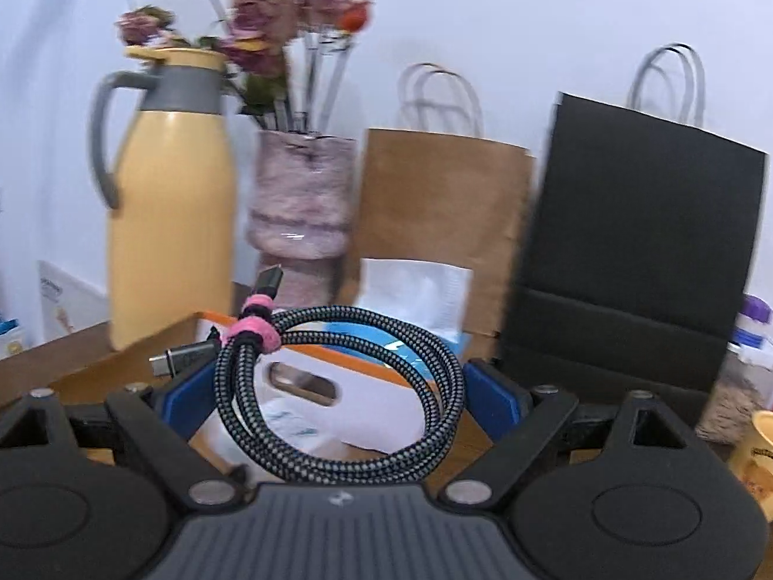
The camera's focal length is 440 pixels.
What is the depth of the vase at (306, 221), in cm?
54.8
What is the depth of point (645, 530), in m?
0.039
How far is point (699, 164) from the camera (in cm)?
32.1
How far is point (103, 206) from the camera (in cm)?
88.9
